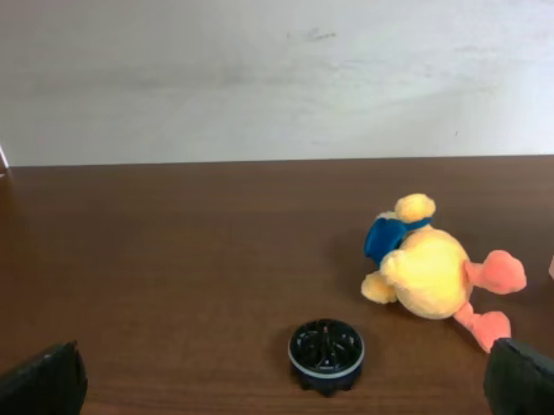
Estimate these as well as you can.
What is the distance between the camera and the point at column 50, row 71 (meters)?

0.611

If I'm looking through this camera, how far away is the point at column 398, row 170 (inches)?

22.4

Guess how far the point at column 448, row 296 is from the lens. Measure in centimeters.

30.4

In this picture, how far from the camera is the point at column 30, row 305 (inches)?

15.3

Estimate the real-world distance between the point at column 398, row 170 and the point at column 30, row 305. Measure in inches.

17.7

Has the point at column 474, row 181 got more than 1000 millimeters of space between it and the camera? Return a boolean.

false

